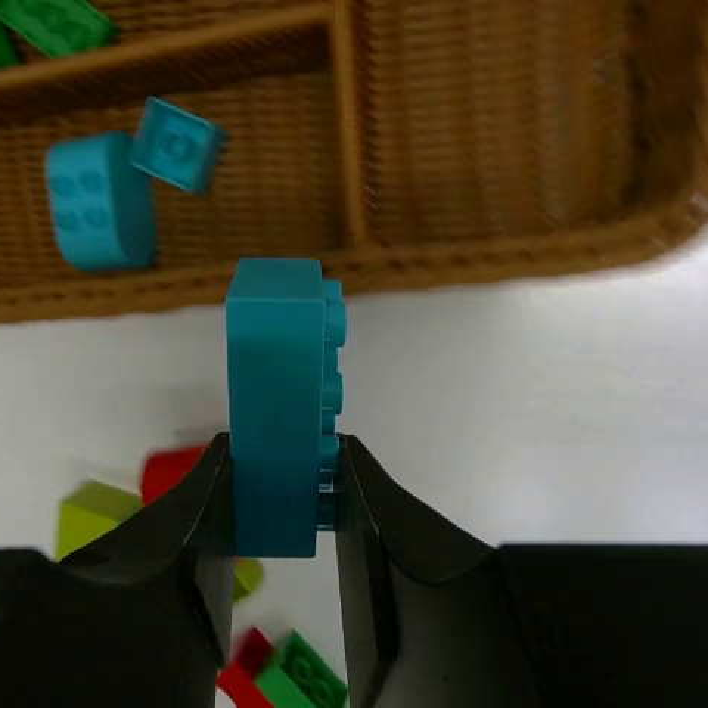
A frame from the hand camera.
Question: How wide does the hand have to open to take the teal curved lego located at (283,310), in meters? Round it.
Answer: ~0.02 m.

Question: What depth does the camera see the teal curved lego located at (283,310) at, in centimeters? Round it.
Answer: ~11 cm.

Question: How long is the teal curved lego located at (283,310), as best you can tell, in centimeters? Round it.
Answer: ~7 cm.

